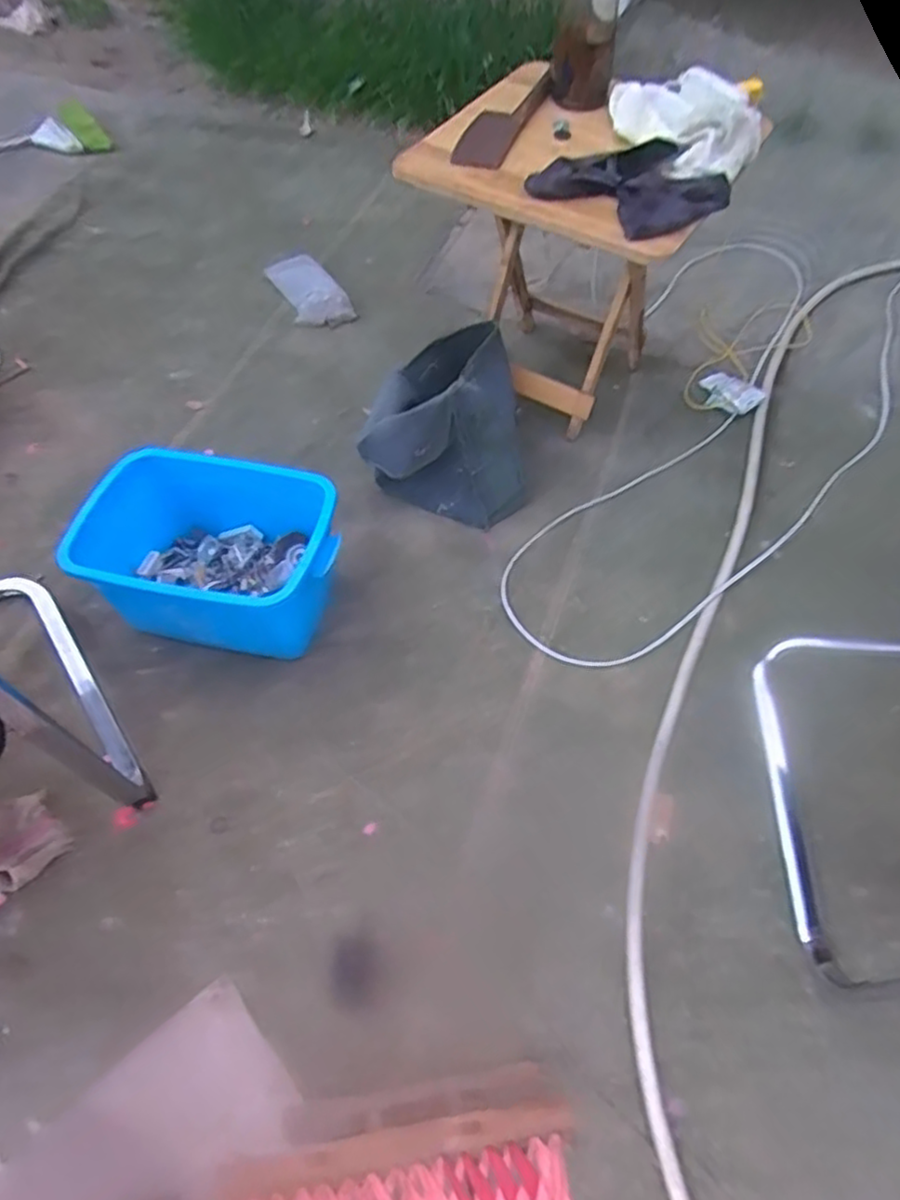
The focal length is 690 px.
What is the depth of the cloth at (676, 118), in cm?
109.6
